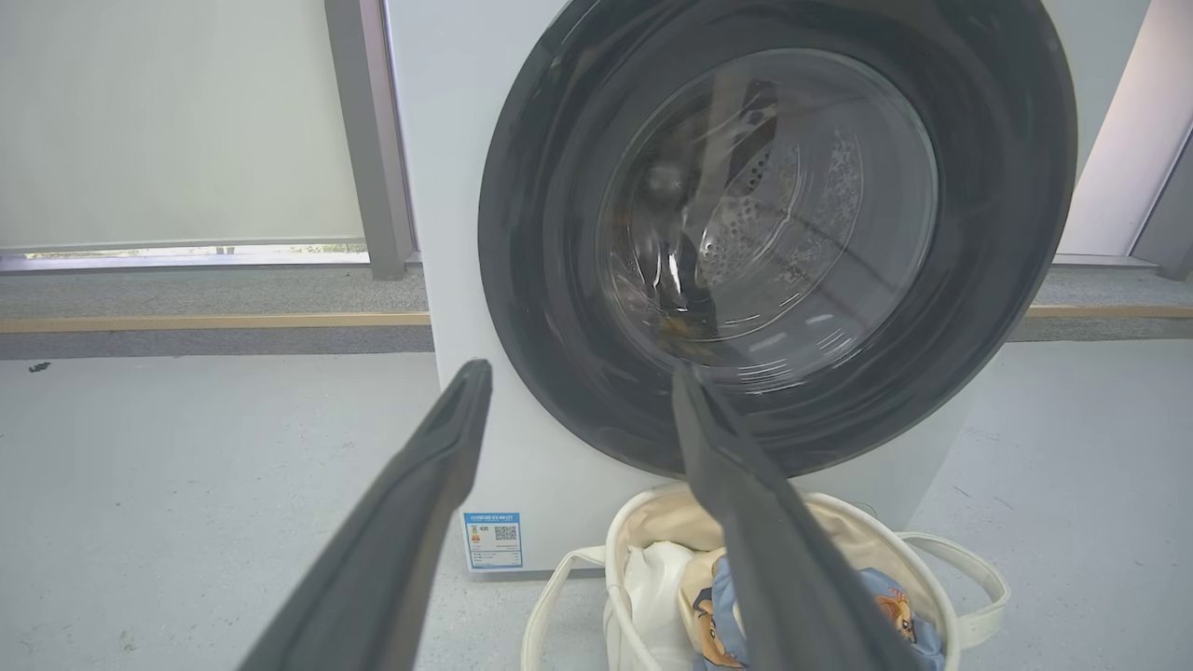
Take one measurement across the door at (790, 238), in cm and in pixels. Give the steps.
True size: about 47.0 cm
Edges: (479, 238), (1059, 238)
Size in the image = 1059 - 479 = 580 px
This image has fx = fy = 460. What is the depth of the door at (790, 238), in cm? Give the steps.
Distance = focal length * true size / size in the image = 460 * 47.0 / 580 = 37.3 cm
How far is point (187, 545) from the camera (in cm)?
65.0
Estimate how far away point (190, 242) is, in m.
1.202
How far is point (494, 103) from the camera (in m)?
0.329
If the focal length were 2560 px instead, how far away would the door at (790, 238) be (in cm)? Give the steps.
Distance = focal length * true size / size in the image = 2560 * 47.0 / 580 = 207.4 cm
